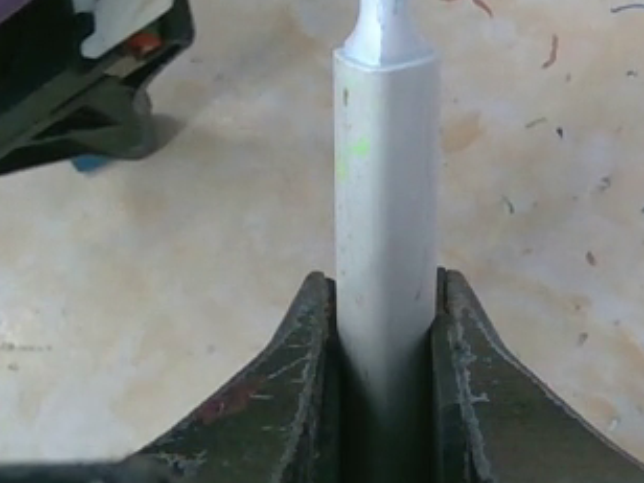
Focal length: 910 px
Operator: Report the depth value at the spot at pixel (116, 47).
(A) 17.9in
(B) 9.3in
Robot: B
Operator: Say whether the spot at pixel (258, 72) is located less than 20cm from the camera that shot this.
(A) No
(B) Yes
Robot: A
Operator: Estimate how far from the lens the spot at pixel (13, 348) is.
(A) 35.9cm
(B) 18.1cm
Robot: A
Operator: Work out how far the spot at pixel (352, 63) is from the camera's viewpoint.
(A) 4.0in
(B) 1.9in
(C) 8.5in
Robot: A
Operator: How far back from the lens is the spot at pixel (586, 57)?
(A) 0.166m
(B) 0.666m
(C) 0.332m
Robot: C
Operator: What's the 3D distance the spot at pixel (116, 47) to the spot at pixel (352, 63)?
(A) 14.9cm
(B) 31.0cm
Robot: A
